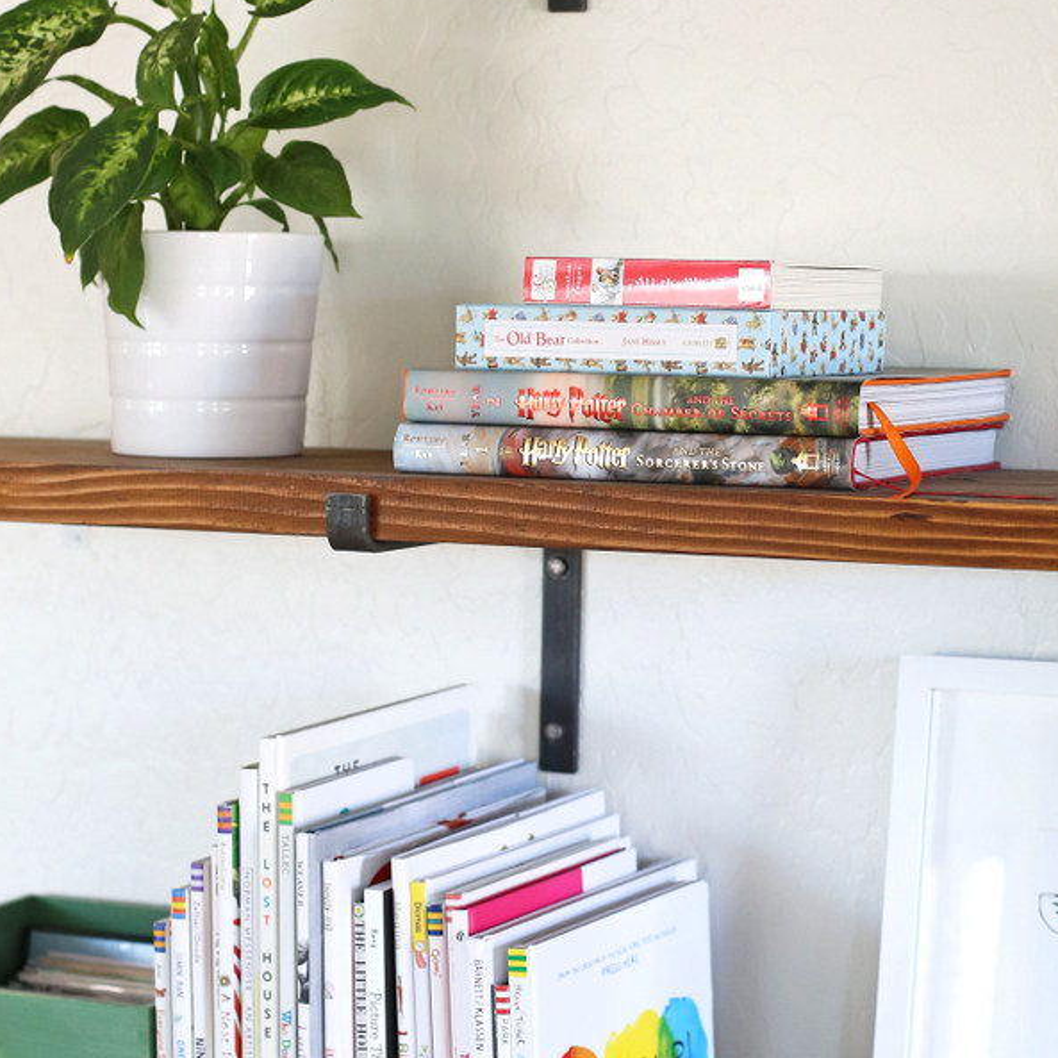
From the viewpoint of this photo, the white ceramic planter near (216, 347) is 184 cm away.
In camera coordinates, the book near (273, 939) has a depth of 178 cm.
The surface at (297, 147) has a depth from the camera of 187 cm.
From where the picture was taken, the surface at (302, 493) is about 174 cm away.
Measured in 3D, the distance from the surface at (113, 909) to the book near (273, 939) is 31 cm.
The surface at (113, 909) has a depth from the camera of 206 cm.
